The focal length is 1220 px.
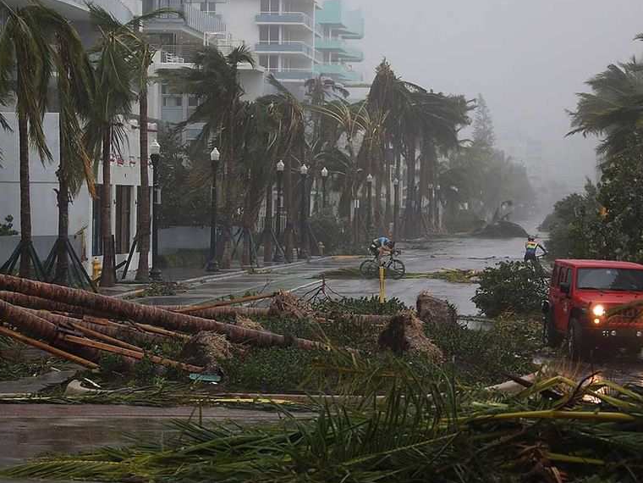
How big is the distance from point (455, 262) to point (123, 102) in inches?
961

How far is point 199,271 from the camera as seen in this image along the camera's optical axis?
5117 cm

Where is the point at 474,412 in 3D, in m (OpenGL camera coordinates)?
(1.09, -1.22, -8.80)

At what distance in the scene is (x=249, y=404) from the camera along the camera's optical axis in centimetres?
1413

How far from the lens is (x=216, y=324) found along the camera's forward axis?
17.2 metres

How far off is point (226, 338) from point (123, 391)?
252 centimetres

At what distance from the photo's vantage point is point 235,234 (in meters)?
61.0

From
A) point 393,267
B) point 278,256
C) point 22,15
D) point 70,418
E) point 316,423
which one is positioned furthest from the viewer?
point 278,256

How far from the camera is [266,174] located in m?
59.6

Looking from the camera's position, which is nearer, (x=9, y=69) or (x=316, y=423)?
(x=316, y=423)

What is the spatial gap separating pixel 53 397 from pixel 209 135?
4361 centimetres

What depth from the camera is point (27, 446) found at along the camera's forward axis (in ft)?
36.4

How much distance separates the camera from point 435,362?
15.8m

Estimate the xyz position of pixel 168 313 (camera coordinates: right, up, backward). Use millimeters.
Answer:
(-2179, -1020, -17388)

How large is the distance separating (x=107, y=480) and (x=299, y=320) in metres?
10.7

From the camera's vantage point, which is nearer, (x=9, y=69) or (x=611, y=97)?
(x=9, y=69)

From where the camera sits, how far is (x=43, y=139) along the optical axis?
1128 inches

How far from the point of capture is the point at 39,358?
58.9 feet

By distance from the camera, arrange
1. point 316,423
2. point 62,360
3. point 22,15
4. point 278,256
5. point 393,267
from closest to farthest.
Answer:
point 316,423
point 62,360
point 22,15
point 393,267
point 278,256

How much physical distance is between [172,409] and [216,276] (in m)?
33.4

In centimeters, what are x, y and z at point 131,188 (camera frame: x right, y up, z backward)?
(-854, 238, -5474)

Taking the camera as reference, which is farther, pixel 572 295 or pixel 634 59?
pixel 634 59

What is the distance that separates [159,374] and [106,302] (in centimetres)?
152
